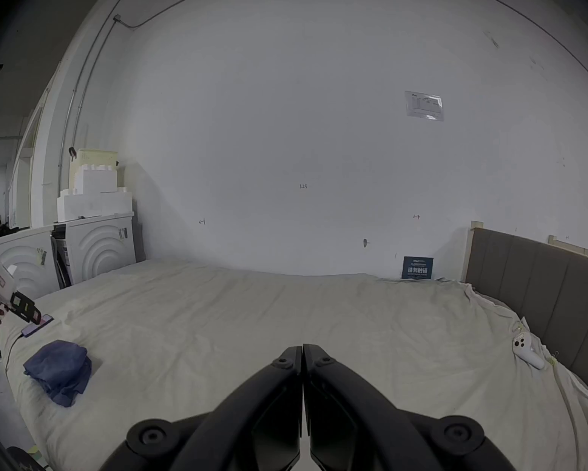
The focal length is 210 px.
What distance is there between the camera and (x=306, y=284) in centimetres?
95.9

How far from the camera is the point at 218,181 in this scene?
4.016 ft

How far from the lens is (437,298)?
0.718m

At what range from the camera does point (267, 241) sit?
120.2 centimetres

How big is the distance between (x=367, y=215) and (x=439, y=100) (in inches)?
32.62

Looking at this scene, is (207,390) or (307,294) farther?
(307,294)

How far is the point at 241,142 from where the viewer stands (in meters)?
1.159

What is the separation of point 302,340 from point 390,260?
74.7 centimetres

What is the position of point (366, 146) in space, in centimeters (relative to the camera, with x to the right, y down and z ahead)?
(36.8, -46.7, 102.2)

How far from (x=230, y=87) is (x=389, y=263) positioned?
1.420 m

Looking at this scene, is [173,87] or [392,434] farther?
[173,87]

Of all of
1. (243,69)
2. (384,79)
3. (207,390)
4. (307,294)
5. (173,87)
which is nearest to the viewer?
(207,390)

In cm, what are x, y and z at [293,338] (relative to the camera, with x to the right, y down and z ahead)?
(-0.4, 27.6, 53.5)

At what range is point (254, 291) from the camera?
871 mm

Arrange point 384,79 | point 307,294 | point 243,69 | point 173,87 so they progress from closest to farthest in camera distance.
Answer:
point 307,294, point 384,79, point 243,69, point 173,87

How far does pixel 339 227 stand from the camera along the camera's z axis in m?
1.107

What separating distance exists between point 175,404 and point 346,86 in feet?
4.725

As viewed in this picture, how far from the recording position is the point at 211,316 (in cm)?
63.3

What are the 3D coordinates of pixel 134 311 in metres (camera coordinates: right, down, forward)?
(-0.570, 0.254, 0.594)

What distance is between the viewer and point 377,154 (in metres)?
1.014

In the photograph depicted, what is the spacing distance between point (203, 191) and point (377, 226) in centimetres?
103.9

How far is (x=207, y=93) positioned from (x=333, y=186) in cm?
104.3

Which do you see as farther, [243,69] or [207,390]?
[243,69]
